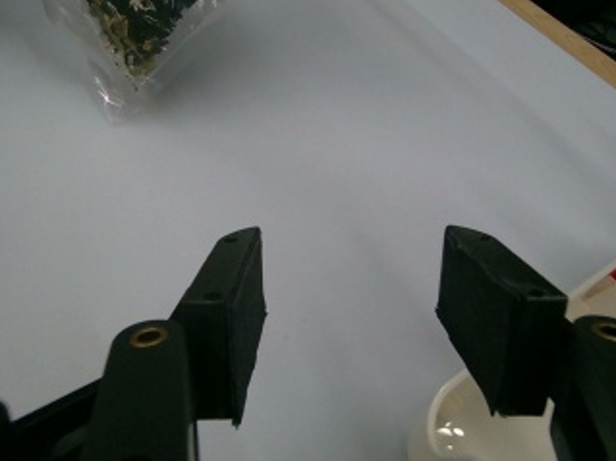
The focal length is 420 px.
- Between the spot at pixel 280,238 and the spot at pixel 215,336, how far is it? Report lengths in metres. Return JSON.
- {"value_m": 0.182}
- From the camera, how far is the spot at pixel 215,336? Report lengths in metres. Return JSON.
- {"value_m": 0.073}
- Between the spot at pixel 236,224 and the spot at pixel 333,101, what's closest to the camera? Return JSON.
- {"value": "spot at pixel 236,224"}
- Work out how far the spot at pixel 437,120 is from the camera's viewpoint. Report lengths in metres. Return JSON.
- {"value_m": 0.322}
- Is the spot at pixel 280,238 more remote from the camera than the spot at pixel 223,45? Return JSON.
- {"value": false}
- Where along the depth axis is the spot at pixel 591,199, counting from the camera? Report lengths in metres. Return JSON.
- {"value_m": 0.292}
